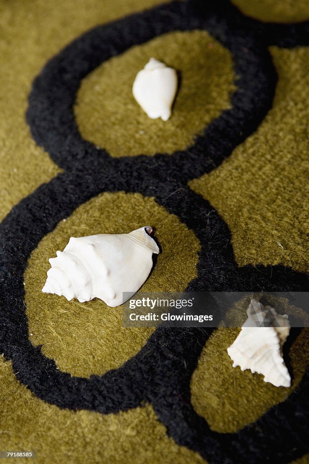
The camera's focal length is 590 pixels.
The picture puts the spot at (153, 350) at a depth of 49.1 centimetres.
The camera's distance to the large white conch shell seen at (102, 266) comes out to 47.7 centimetres.
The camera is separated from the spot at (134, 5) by 62.8 centimetres.
